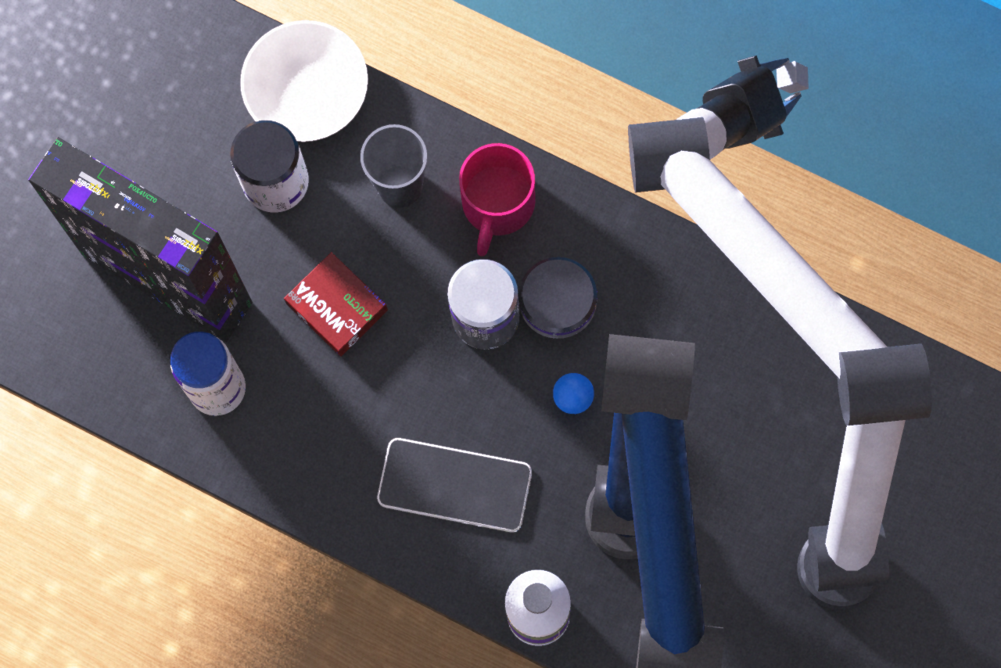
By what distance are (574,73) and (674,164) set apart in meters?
1.090

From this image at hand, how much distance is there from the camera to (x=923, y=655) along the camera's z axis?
2.594 m

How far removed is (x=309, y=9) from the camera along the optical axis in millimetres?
3433

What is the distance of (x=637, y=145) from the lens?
2340mm

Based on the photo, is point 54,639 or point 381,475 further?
point 54,639

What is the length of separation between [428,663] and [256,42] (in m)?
0.914

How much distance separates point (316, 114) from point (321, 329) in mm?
255

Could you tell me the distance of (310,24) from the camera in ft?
8.991

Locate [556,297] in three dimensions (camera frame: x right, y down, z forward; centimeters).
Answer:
(6.1, -3.9, 265.8)

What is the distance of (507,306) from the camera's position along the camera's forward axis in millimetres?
2580

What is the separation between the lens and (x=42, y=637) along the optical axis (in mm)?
3237

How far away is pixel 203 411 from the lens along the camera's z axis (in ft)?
8.702

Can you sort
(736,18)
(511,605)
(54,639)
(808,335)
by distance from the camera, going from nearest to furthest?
(808,335) → (511,605) → (736,18) → (54,639)

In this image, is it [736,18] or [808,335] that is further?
[736,18]

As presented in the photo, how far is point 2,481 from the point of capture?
3287 mm

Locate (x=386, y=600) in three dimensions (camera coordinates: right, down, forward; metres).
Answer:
(-0.150, 0.351, 3.237)

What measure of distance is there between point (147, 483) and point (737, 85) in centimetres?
118.2
